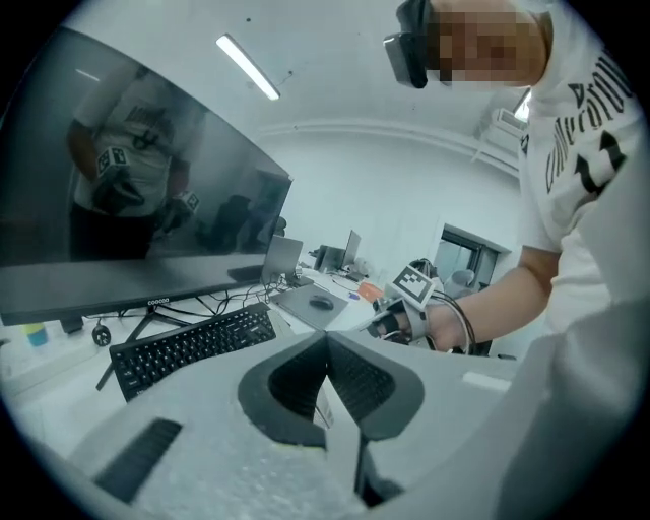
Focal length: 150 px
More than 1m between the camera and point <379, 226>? yes
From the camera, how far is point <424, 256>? approximately 1.90m
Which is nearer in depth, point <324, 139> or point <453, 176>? point <453, 176>
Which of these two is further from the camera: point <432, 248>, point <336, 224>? point <336, 224>
